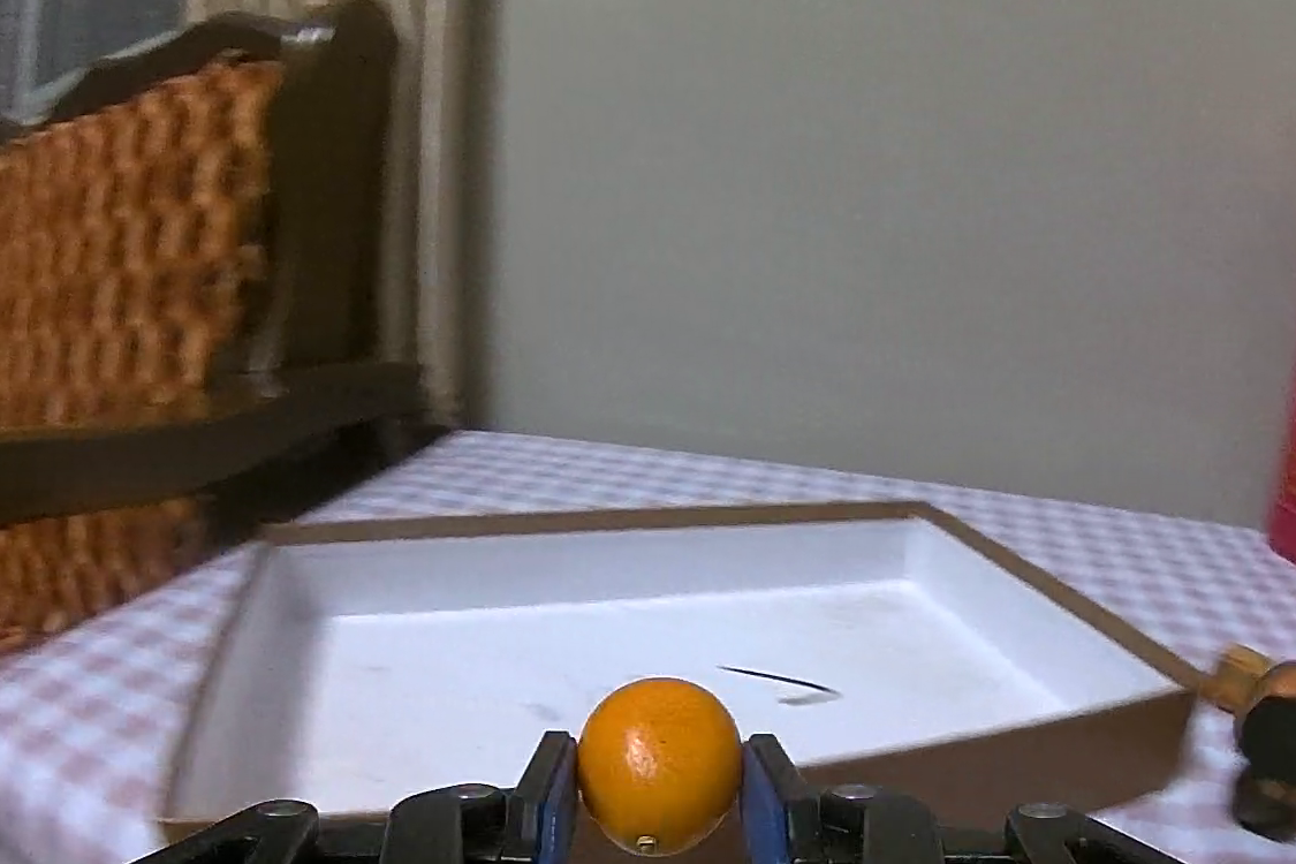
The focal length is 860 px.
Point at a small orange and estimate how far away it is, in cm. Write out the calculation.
Pixel: (658, 751)
Edges: (659, 679), (659, 855)
Span in the image = 855 − 679 = 176 px
Actual span ≈ 3.1 cm
Distance = focal length × actual span / span in the image = 860 × 3.1 / 176 = 15.1 cm
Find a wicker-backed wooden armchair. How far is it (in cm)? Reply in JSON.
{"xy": [95, 315], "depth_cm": 63.1}
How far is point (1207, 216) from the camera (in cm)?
54.7
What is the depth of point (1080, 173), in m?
0.57
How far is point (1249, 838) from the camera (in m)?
0.23
